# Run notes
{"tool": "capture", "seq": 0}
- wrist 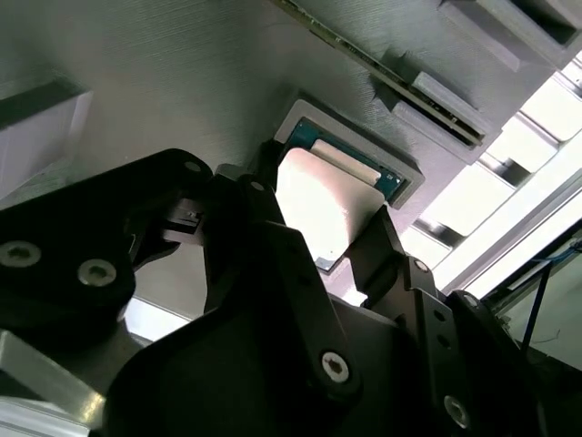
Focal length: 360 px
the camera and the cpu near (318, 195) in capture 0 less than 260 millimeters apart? yes
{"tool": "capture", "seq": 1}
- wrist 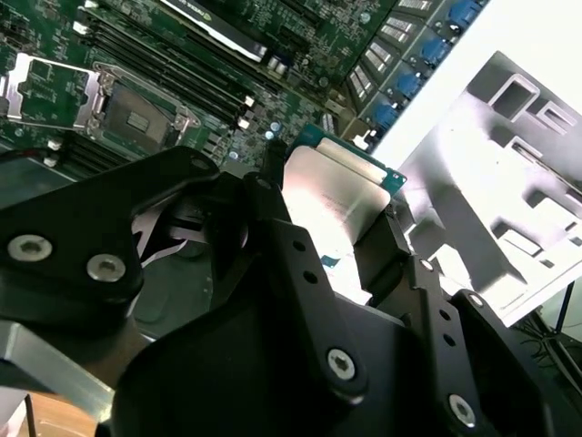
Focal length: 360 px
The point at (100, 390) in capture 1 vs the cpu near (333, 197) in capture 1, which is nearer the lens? Looks like the point at (100, 390) in capture 1.
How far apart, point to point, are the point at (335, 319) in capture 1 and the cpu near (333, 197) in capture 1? Best guess: 80 millimeters.
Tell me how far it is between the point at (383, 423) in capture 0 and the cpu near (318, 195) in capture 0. Roughly 88 millimeters in a straight line.
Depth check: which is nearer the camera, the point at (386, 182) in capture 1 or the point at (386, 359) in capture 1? The point at (386, 359) in capture 1 is the nearer one.
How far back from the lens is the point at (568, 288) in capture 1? Approximately 1189 millimeters.
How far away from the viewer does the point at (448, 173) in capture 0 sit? 146 millimeters, roughly.
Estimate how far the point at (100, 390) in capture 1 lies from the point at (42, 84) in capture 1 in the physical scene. Around 361 millimeters.
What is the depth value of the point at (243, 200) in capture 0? 105 millimeters, roughly.
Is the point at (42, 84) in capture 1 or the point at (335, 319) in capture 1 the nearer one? The point at (335, 319) in capture 1, by the look of it.
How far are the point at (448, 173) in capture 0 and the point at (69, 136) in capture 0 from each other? ~153 millimeters
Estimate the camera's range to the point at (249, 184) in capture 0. It's roughly 113 millimeters from the lens.
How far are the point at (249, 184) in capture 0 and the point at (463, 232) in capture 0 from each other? They're about 112 millimeters apart.
